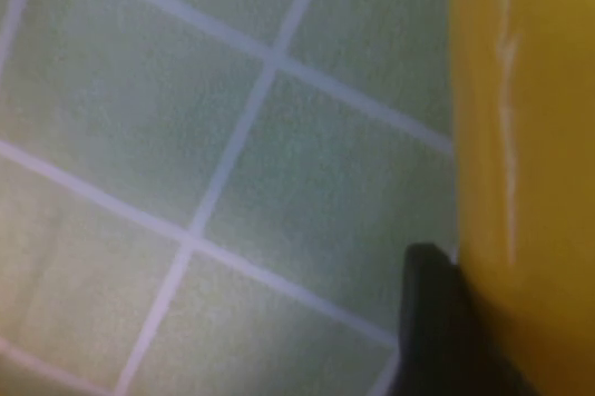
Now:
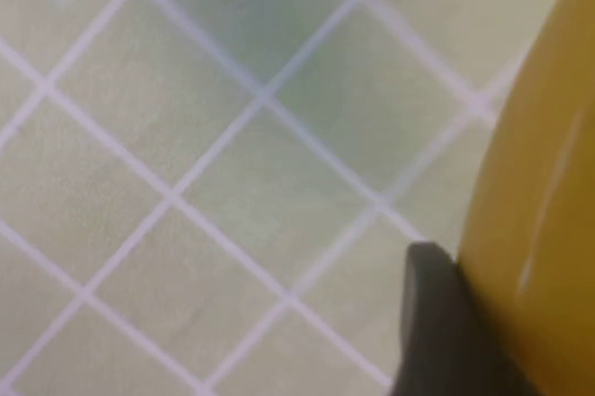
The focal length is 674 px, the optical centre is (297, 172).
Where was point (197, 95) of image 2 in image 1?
out of view
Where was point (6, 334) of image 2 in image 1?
out of view
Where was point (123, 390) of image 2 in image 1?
out of view
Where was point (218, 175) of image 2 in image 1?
out of view
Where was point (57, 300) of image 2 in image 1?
out of view
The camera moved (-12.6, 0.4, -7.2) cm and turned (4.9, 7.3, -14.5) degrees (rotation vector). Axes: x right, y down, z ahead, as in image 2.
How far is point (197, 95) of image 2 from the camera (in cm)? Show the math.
In image 1: out of view, so can't triangulate
Depth by eye: about 20.3 cm
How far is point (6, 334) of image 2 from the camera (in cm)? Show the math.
In image 1: out of view, so can't triangulate
Depth by eye: about 21.4 cm
